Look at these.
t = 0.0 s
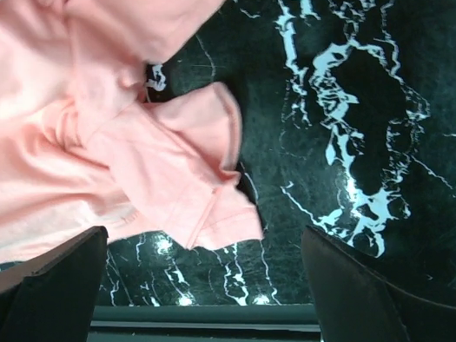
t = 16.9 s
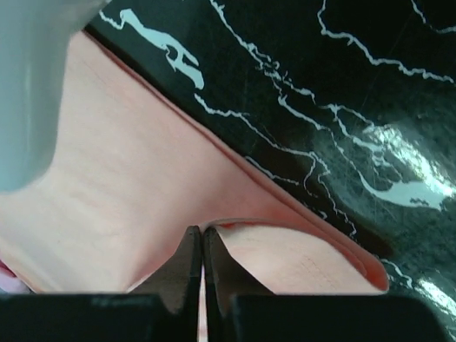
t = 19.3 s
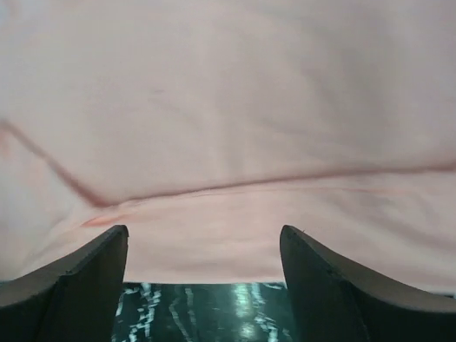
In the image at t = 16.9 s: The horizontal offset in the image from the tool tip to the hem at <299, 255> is 6 cm right.
